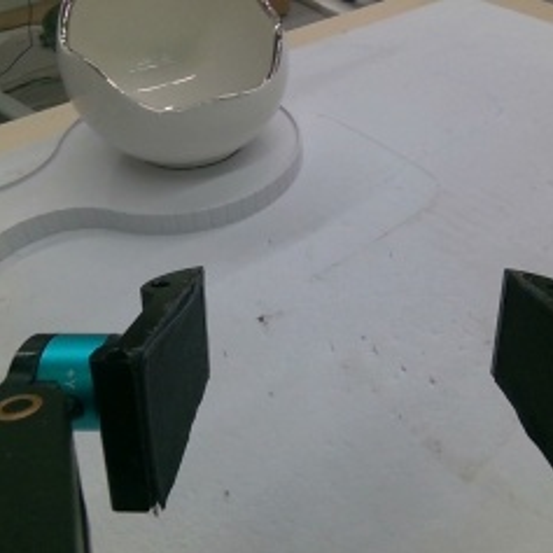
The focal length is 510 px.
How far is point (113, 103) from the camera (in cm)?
27.1
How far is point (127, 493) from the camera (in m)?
0.07
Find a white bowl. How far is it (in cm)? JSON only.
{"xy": [171, 64], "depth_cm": 35.2}
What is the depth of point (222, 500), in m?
0.20
